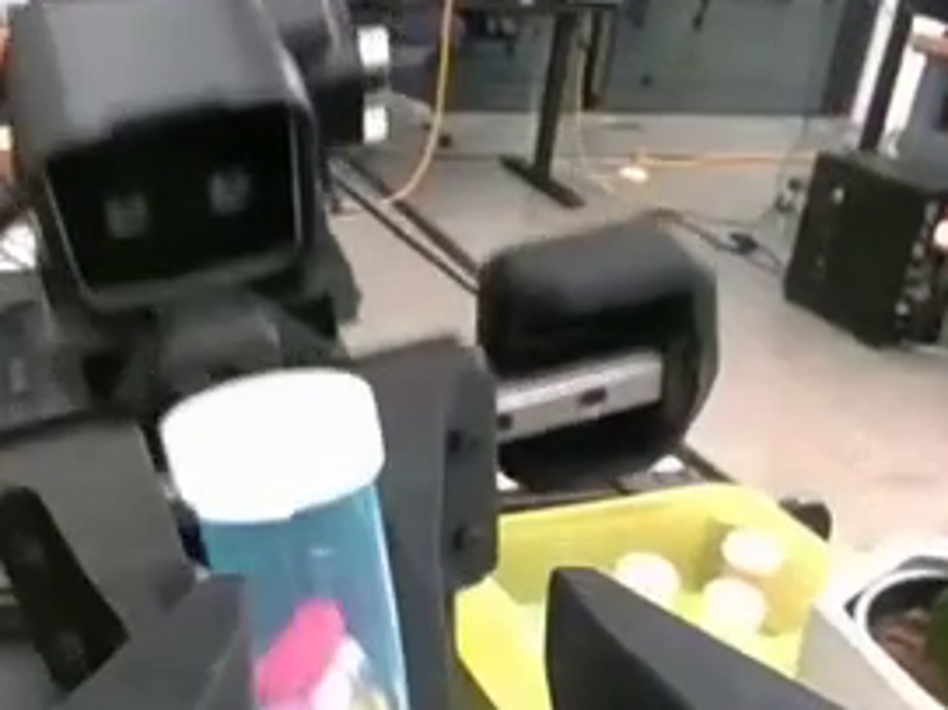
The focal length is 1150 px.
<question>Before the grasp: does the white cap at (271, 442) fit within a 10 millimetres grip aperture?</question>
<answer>nope</answer>
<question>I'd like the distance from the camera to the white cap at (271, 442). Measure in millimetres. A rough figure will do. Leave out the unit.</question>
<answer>132</answer>
